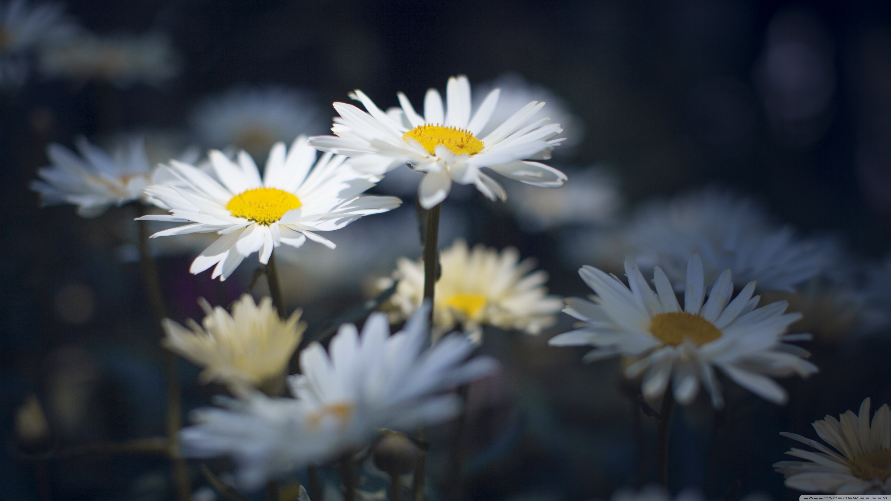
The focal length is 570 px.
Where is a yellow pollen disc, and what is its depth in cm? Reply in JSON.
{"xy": [445, 139], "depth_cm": 14.9}
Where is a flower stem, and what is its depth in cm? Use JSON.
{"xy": [458, 448], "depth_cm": 17.9}
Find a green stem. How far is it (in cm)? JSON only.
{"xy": [431, 252], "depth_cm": 14.2}
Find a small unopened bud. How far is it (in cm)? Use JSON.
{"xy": [31, 423], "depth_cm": 17.4}
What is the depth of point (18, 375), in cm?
24.6
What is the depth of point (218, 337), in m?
0.12
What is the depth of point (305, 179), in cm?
16.8
